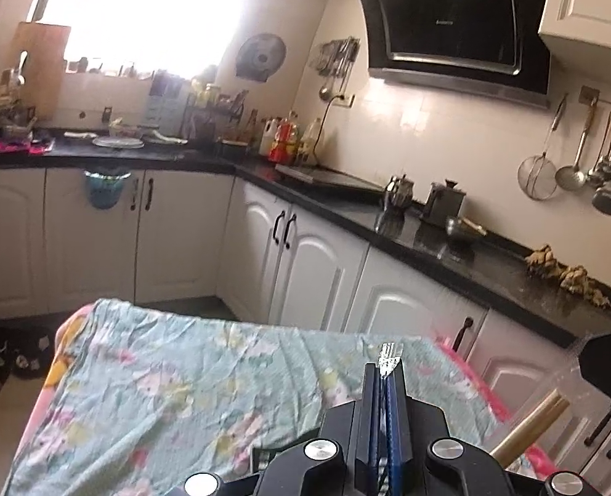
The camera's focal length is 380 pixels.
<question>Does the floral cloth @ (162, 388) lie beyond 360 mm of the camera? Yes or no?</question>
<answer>yes</answer>
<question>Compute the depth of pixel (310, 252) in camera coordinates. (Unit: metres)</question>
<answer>1.253 m</answer>
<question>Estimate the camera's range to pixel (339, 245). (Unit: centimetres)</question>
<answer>114.0 cm</answer>
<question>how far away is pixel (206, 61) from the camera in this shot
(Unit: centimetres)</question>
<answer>186.3 cm</answer>
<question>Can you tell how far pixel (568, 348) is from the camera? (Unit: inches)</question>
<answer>23.7 in</answer>
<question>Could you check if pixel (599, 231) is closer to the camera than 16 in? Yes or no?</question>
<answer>no</answer>
